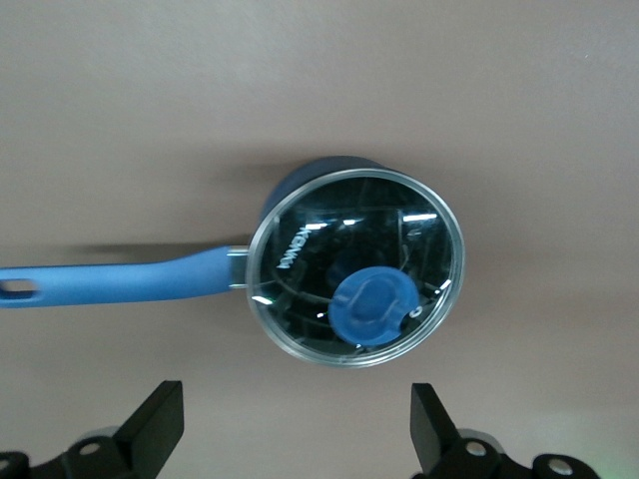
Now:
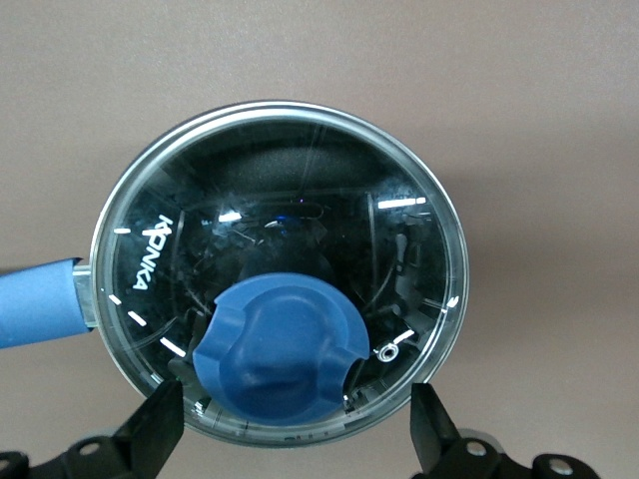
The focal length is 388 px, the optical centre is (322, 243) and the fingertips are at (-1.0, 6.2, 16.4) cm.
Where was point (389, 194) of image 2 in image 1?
[413, 212]
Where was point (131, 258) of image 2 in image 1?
[276, 250]
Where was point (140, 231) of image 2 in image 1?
[285, 234]
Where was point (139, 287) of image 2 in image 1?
[282, 267]
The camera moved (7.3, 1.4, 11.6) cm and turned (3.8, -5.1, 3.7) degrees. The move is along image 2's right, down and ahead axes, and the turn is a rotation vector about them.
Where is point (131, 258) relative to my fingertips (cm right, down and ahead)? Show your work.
Match in image 1: (276, 250)
Lens distortion: small
With the camera's turn undone = (276, 250) rotated by (-3.8, 5.1, -3.7) degrees = (312, 278)
Disparity in x = 312 - 131 = 181 px
Pixels from centre = 312 - 322 = -10 px
Depth = (focal length * move right - pixels from centre * move ahead) / disparity = (388 * 7.3 - (-10) * 11.6) / 181 = (2832.4 - (-116)) / 181 = 2948.4 / 181 = 16.3 cm
Right of the camera = (x - centre x) * depth / focal length = (131 - 322) * 16.3 / 388 = -8.0 cm
Down from the camera = (y - centre y) * depth / focal length = (258 - 243) * 16.3 / 388 = 0.6 cm
From the fingertips = (right, down, depth) - fingertips = (-8.0, 0.6, 16.3) - (-1.0, 6.2, 16.4) = (-7.0, -5.6, -0.1) cm
Would the fingertips close on that exact spot? no
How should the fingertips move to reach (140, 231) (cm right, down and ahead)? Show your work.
Match in image 1: (285, 234)
Lens distortion: small
With the camera's turn undone = (285, 234) rotated by (-3.8, 5.1, -3.7) degrees = (320, 261)
Disparity in x = 320 - 140 = 180 px
Pixels from centre = 320 - 322 = -2 px
Depth = (focal length * move right - pixels from centre * move ahead) / disparity = (388 * 7.3 - (-2) * 11.6) / 180 = (2832.4 - (-23.2)) / 180 = 2855.6 / 180 = 15.9 cm
Right of the camera = (x - centre x) * depth / focal length = (140 - 322) * 15.9 / 388 = -7.5 cm
Down from the camera = (y - centre y) * depth / focal length = (231 - 243) * 15.9 / 388 = -0.5 cm
From the fingertips = (right, down, depth) - fingertips = (-7.5, -0.5, 15.9) - (-1.0, 6.2, 16.4) = (-6.5, -6.7, -0.5) cm
Would the fingertips close on that exact spot? no
